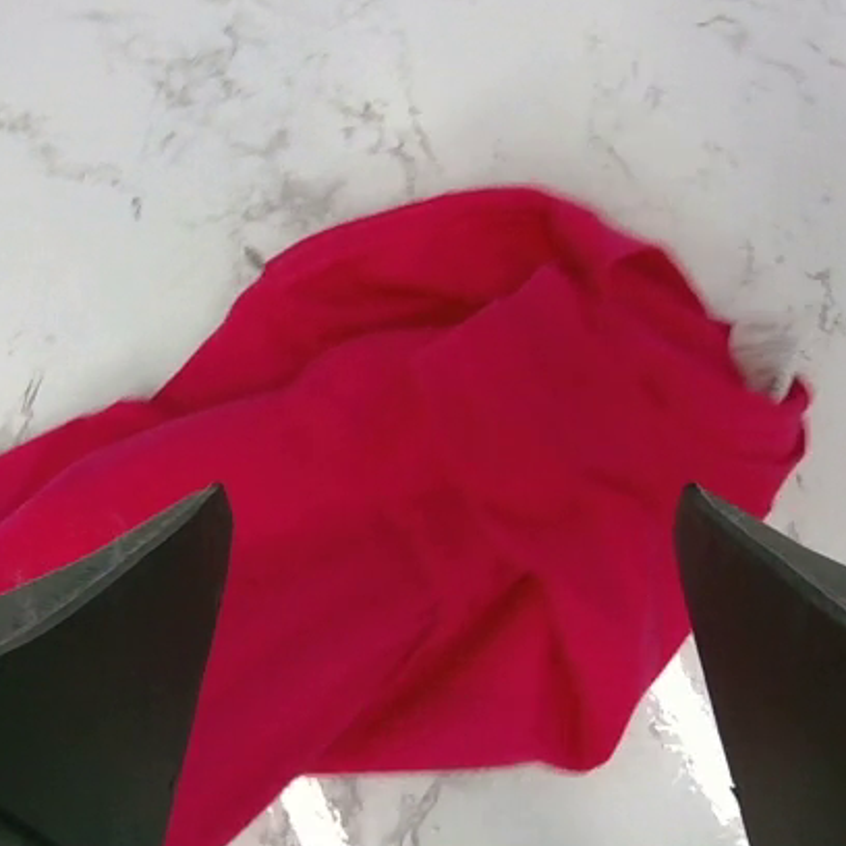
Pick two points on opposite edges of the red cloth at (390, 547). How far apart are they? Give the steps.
Real size ≈ 19.3 cm
Opposite edges: (232, 311), (533, 760)
Size in pixels = √((533 - 232)² + (760 - 311)²) = 541 px
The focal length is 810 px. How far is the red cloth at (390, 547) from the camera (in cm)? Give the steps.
Distance from the camera = focal length × real size / size in pixels = 810 × 19.3 / 541 = 28.9 cm
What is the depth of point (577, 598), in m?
0.27
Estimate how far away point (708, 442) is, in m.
0.28
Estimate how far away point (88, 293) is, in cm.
32.1
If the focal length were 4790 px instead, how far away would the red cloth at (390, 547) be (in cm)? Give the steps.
Distance from the camera = focal length × real size / size in pixels = 4790 × 19.3 / 541 = 170.9 cm
